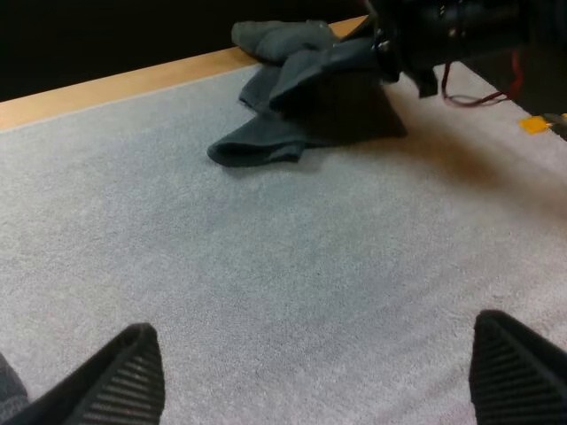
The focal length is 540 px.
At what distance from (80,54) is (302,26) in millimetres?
305

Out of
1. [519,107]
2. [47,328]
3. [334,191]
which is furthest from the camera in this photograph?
[519,107]

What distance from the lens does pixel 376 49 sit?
0.529m

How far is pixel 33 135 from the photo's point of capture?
593mm

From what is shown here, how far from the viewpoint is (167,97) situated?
2.163 ft

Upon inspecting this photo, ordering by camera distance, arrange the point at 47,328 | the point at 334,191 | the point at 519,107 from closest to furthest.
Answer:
the point at 47,328, the point at 334,191, the point at 519,107

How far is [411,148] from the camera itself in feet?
2.113

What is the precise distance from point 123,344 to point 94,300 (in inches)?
16.35

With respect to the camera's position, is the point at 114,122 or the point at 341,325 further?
the point at 114,122

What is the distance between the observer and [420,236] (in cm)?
55.5

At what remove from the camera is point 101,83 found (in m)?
0.663

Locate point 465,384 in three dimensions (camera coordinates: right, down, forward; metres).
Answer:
(0.143, 0.135, 0.452)

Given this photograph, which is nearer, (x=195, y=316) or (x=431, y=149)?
(x=195, y=316)

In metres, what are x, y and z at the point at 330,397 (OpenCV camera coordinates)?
(0.029, 0.140, 0.434)

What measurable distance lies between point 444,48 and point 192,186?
28.1cm

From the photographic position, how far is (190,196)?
1.840 ft

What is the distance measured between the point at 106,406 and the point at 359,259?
461mm

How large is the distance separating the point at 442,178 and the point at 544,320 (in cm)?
19.0

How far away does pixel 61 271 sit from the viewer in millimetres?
487

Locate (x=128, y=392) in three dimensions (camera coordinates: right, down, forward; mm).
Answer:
(-25, 26, 83)

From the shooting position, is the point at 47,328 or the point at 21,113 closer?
the point at 47,328

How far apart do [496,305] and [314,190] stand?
0.705ft

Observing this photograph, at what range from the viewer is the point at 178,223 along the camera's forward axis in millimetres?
535
